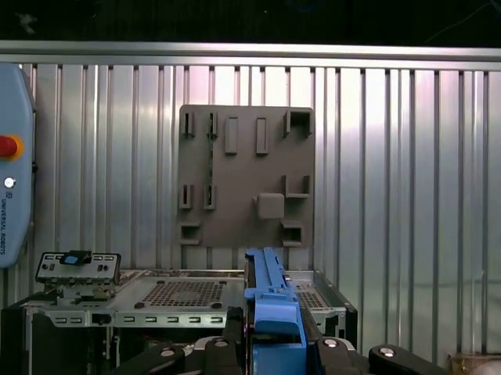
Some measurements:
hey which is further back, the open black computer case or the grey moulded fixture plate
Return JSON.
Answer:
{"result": "grey moulded fixture plate"}
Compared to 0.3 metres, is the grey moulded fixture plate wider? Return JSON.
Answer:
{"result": false}
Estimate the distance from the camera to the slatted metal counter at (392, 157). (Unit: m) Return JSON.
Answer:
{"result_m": 0.487}
